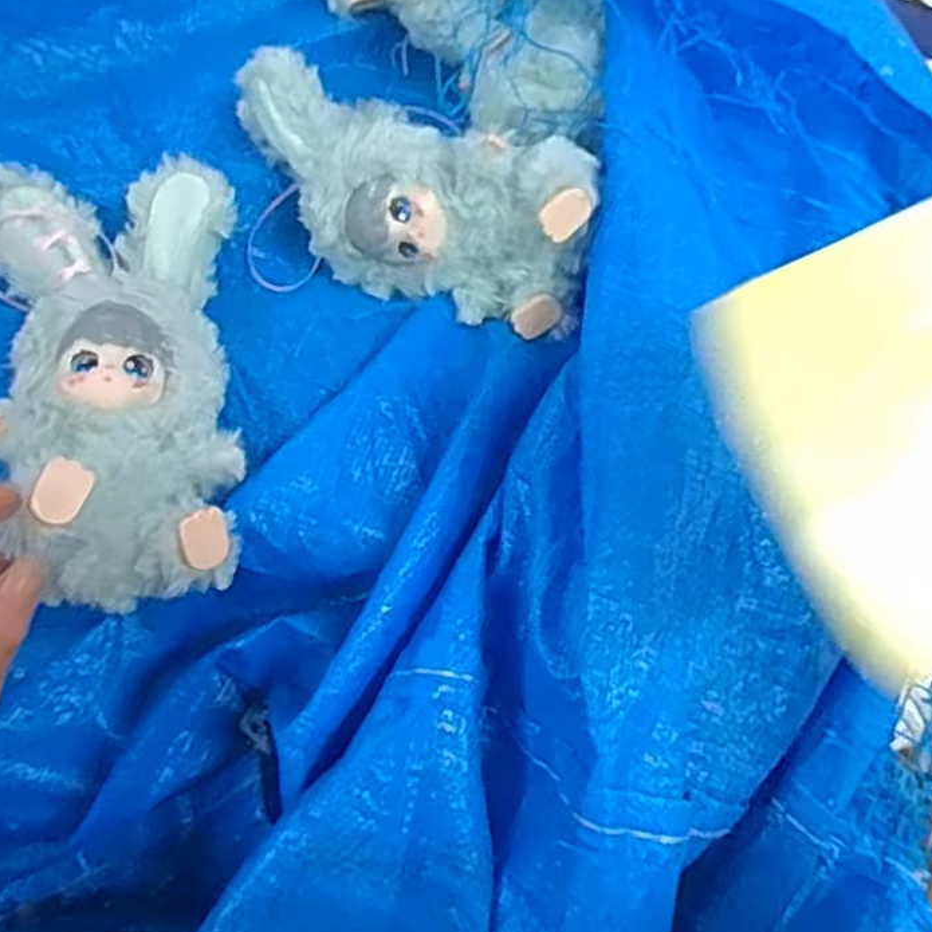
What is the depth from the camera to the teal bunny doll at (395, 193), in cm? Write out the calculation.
Opposite edges: (241, 125), (590, 241)
Real span parallel to the image plane ≈ 19.6 cm
Apparent span = √((590 − 241)² + (241 − 125)²) = 368 px
Focal length ≈ 900 px
Distance from the camera = focal length × real span ÷ apparent span = 900 × 19.6 ÷ 368 = 47.9 cm
